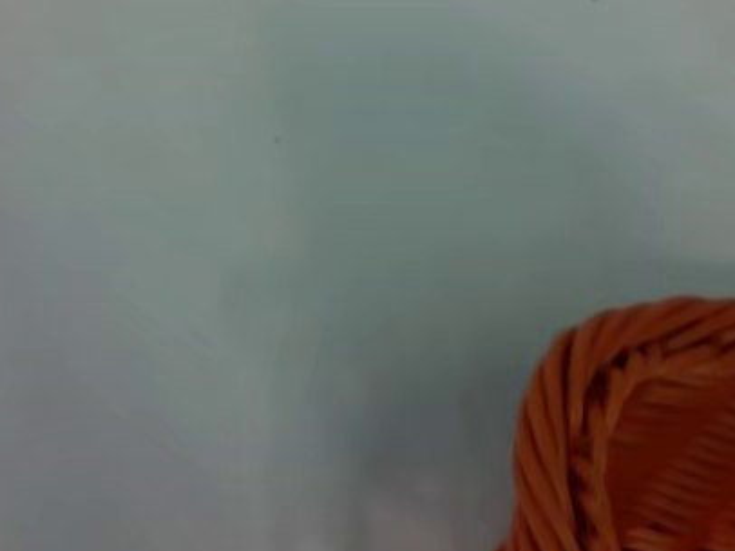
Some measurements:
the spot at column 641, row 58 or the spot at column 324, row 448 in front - the spot at column 324, row 448
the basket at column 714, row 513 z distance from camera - 0.27 m
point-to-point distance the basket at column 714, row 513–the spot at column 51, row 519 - 0.16 m
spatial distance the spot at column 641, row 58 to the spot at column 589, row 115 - 0.03 m
